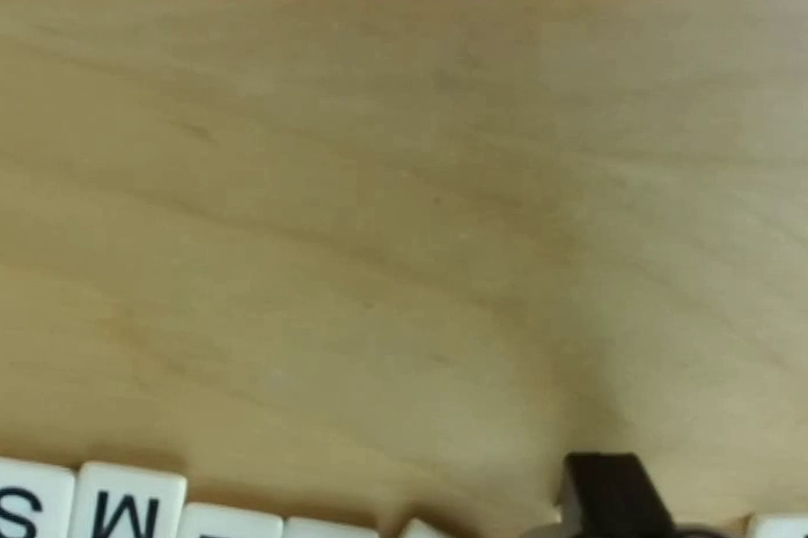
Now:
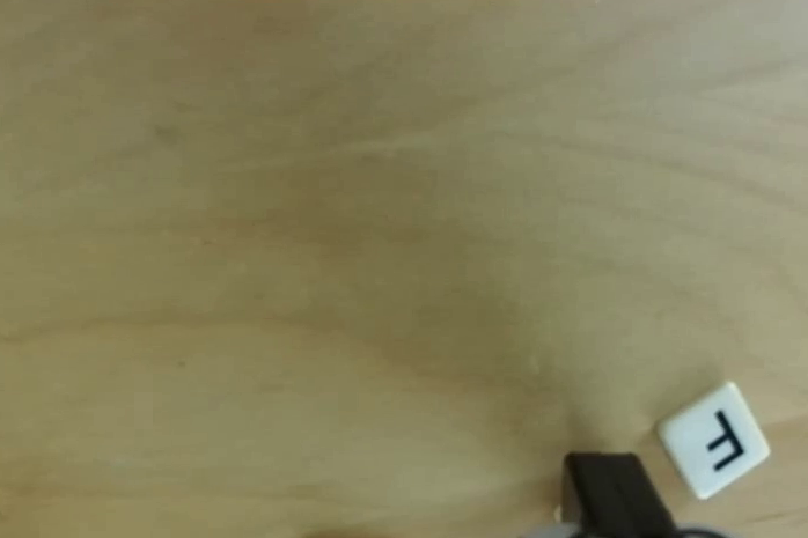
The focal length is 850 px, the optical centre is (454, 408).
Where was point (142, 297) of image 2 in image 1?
[358, 229]
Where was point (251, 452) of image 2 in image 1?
[395, 410]
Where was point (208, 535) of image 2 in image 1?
[325, 470]
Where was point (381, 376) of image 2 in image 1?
[539, 383]
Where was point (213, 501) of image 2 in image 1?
[342, 441]
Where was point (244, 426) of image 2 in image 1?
[399, 383]
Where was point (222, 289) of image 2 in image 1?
[433, 250]
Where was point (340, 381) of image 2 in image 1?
[502, 374]
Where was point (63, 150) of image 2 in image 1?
[343, 59]
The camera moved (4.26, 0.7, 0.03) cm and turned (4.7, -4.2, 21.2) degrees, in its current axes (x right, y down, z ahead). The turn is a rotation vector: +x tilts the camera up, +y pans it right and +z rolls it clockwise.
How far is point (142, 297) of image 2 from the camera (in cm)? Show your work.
Match in image 1: (358, 229)
Lens distortion: small
Without the rotation = (358, 229) rotated by (-4.7, 4.2, -21.2) degrees = (376, 335)
Disparity in x = 376 - 142 = 234 px
Pixels from centre = 376 - 454 = -78 px
Depth = (focal length * move right - pixels from centre * move ahead) / disparity = (850 * 4.26 - (-78) * 0.03) / 234 = (3621 - (-2.34)) / 234 = 3623.34 / 234 = 15.5 cm
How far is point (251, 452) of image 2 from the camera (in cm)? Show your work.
Match in image 1: (395, 410)
Lens distortion: small
Without the rotation = (395, 410) rotated by (-4.7, 4.2, -21.2) degrees = (473, 488)
Disparity in x = 473 - 251 = 222 px
Pixels from centre = 473 - 454 = 19 px
Depth = (focal length * move right - pixels from centre * move ahead) / disparity = (850 * 4.26 - 19 * 0.03) / 222 = (3621 - 0.57) / 222 = 3620.43 / 222 = 16.3 cm
